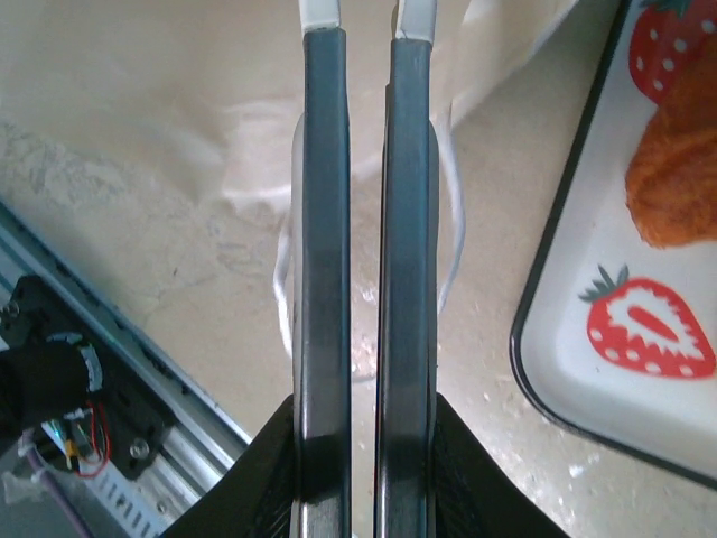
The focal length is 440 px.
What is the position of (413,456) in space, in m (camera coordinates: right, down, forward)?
(0.009, 0.032, 0.074)

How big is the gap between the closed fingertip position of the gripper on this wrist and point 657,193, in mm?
176

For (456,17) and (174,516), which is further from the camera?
(174,516)

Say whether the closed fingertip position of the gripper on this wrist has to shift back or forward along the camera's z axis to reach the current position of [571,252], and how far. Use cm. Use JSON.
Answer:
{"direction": "forward", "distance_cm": 13.3}

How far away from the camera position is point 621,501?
229 mm

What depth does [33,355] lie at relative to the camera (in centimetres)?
32.3

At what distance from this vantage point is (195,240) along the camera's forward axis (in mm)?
324

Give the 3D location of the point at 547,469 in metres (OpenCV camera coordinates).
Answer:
(0.105, 0.112, 0.242)

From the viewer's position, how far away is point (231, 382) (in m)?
0.318

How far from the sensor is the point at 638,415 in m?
0.221

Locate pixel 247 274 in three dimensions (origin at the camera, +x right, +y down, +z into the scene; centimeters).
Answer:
(-7.8, 0.5, 30.9)

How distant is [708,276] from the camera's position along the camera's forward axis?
0.208m

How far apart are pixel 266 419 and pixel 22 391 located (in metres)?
0.169

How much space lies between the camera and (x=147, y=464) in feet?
1.130

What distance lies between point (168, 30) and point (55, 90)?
0.130m

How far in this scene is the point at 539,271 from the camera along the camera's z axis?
0.228 meters

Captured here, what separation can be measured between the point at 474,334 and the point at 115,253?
287mm

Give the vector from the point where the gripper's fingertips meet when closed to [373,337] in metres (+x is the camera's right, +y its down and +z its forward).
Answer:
(0.008, 0.012, 0.180)

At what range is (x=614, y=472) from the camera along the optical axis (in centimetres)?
22.9

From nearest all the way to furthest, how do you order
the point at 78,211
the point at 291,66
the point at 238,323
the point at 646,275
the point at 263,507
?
the point at 263,507
the point at 646,275
the point at 291,66
the point at 238,323
the point at 78,211

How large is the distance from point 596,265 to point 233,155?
0.239 m

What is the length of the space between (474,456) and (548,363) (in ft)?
0.614

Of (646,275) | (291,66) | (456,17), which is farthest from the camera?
(291,66)

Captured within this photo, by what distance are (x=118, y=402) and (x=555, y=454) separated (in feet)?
1.046

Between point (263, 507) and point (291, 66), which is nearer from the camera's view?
point (263, 507)

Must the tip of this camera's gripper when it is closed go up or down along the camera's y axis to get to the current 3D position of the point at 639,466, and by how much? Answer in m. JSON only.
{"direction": "down", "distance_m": 0.071}
